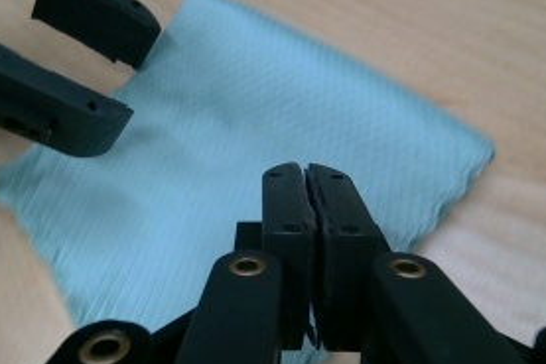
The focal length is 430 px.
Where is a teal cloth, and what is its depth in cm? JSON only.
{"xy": [251, 101], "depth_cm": 15.7}
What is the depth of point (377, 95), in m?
0.152
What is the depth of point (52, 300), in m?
0.136
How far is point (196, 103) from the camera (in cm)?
16.4
